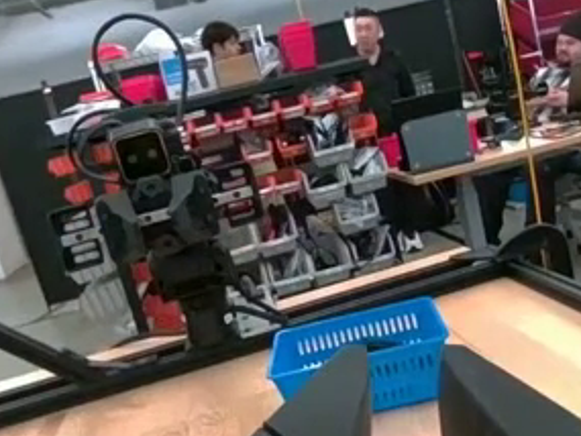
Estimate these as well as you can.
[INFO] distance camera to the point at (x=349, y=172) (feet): 7.8
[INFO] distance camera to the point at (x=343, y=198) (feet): 7.9
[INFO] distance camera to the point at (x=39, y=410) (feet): 2.4
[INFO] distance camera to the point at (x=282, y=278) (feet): 7.9
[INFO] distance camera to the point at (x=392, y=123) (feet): 8.1
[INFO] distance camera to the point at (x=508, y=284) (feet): 2.5
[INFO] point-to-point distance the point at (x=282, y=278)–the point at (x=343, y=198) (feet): 1.2
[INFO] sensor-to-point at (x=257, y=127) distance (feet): 7.8
